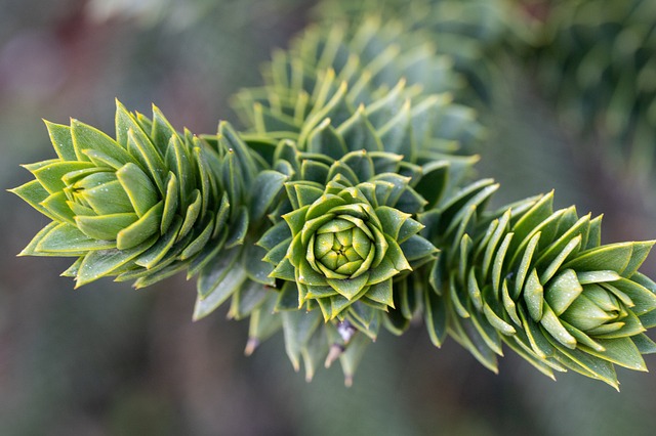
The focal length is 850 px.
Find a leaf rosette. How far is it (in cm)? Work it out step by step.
Position in the image: (129, 200)
Edge pixels: (14, 191), (232, 202)
Size in the image = √((232 - 14)² + (202 - 191)²) = 218 px
Physical size ≈ 8.0 cm
Distance from the camera = focal length · physical size / size in the image = 850 · 8.0 / 218 = 31.2 cm
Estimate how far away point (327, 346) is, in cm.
37.3
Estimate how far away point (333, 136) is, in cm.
36.5
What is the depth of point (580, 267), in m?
0.320
